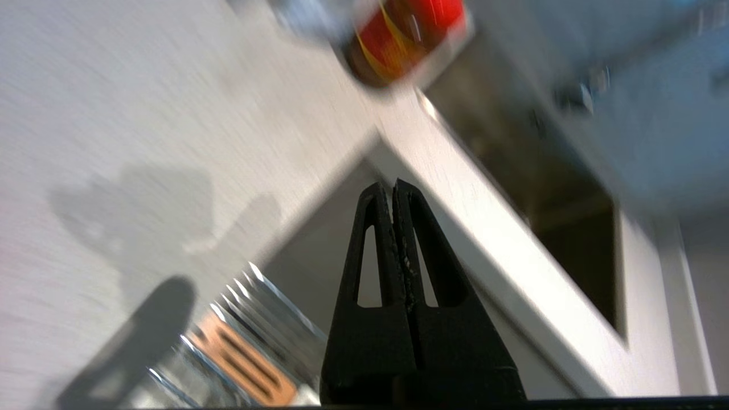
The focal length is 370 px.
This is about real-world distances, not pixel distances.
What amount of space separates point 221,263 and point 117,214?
72 mm

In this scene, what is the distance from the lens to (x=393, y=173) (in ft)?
1.341

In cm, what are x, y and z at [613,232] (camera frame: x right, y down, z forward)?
(53.2, 5.2, 76.8)

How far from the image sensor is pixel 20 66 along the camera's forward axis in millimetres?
240

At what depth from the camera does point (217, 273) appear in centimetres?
25.3

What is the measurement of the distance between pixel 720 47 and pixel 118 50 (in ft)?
3.197

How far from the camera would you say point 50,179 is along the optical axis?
22.2 centimetres

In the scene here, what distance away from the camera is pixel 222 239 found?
0.266 metres

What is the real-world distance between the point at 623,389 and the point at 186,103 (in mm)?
633

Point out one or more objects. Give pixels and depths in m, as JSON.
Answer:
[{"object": "red-labelled jar", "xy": [407, 35], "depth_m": 0.375}]

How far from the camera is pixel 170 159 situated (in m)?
0.269

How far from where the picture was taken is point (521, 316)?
0.461 meters

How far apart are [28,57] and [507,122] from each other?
0.835 metres

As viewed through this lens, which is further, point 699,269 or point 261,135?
point 699,269

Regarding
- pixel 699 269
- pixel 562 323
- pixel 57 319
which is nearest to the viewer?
pixel 57 319

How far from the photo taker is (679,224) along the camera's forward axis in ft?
2.956

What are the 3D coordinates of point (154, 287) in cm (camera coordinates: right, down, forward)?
(-12.8, 5.0, 22.8)

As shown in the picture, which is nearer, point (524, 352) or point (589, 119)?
point (524, 352)
